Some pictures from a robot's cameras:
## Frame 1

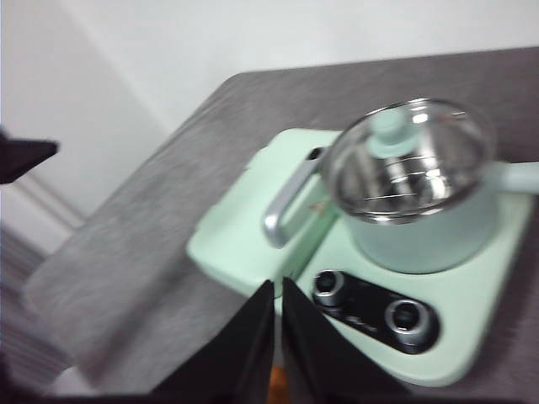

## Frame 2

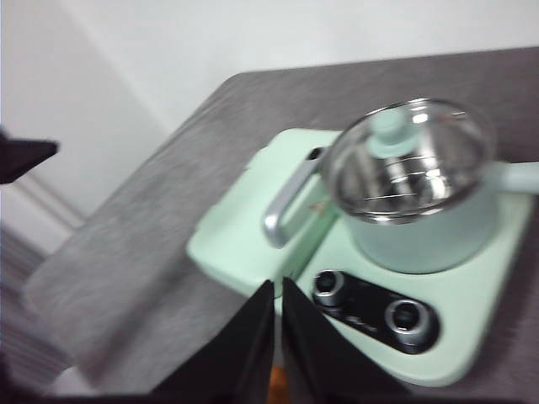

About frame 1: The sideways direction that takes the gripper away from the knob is left.
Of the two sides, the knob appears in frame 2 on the right.
